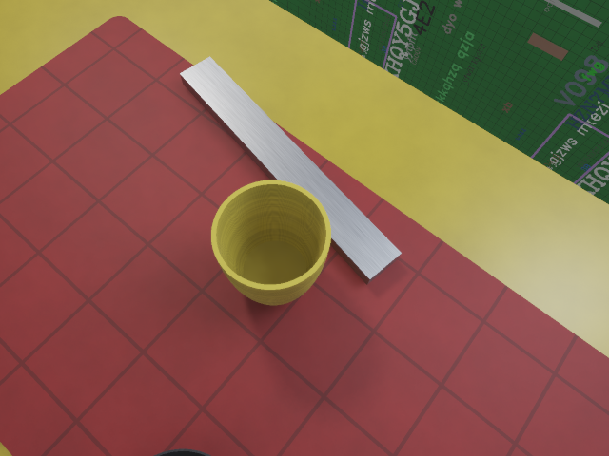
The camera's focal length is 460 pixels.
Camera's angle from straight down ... 24 degrees
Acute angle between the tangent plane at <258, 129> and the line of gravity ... 90 degrees
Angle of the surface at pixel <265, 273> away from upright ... 90 degrees
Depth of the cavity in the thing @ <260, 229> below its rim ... 0.07m
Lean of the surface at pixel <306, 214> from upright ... 4 degrees
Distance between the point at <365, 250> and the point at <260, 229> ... 0.08m
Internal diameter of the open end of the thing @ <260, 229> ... 0.07m
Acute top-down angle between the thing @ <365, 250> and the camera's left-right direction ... 50 degrees
